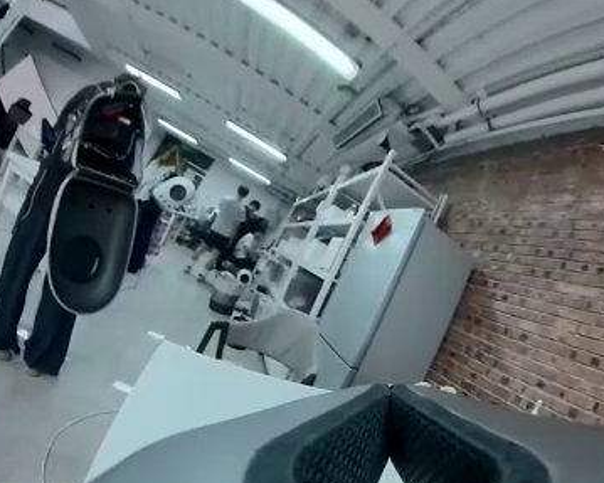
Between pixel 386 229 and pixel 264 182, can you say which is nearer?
pixel 386 229

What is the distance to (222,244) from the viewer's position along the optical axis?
14.069ft

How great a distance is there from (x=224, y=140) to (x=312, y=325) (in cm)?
444.9

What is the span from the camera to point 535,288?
90.6 centimetres

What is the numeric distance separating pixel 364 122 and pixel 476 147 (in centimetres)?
122.5

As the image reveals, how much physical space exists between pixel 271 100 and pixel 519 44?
3.206 m

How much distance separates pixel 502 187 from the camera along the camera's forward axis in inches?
55.22

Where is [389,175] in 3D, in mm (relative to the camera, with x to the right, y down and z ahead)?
(609, -487, 1738)

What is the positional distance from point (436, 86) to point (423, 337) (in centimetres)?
197.8

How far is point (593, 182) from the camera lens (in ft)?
2.554

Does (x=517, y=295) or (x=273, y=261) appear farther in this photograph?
(x=273, y=261)

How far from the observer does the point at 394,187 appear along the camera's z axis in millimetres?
1826

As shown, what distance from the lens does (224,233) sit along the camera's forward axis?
422.1 cm

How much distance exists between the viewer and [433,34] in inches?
58.42

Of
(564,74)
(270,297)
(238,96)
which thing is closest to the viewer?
(564,74)

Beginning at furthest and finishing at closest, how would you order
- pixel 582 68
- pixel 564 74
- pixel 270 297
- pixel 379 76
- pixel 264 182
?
pixel 264 182 > pixel 270 297 > pixel 379 76 > pixel 564 74 > pixel 582 68

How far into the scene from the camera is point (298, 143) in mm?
4331

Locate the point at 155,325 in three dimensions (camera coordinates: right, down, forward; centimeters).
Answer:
(-134.6, 71.5, 223.2)

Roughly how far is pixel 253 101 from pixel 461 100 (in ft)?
10.408

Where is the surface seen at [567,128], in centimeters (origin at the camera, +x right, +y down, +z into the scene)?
(167.3, -82.9, 101.9)

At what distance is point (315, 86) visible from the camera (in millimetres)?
2973

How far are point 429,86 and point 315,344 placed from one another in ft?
6.896

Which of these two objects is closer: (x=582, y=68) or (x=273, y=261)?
(x=582, y=68)
